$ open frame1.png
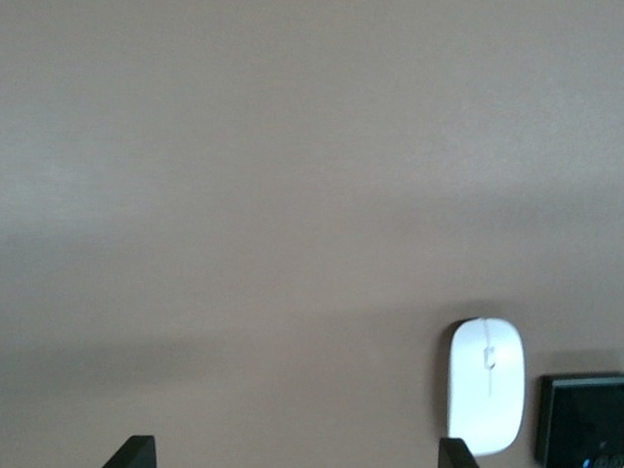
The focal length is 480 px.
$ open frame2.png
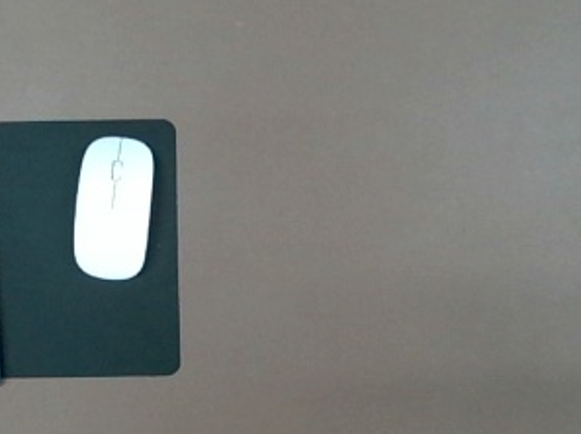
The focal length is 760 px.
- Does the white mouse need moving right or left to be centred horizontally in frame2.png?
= right
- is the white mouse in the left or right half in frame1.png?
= right
